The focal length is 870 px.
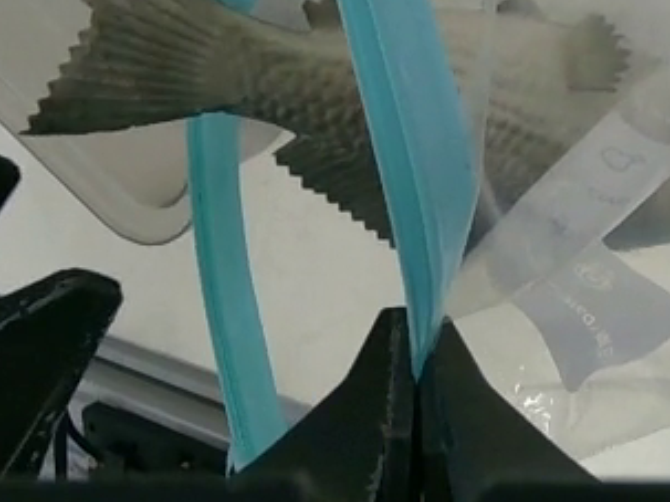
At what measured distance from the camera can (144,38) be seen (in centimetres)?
18.4

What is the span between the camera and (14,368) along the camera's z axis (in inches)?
6.22

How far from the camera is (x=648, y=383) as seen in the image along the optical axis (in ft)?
1.125

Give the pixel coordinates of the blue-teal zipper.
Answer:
(379, 12)

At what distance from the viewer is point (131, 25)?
183mm

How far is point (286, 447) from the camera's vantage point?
0.091m

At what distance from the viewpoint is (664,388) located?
13.42 inches

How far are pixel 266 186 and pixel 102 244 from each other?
0.141 m

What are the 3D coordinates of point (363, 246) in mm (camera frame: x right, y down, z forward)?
(15, -2, 420)

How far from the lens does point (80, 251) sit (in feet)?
1.805

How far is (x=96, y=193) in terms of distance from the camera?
0.385m

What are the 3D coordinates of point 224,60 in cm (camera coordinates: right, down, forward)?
(-2.3, -4.0, 18.5)
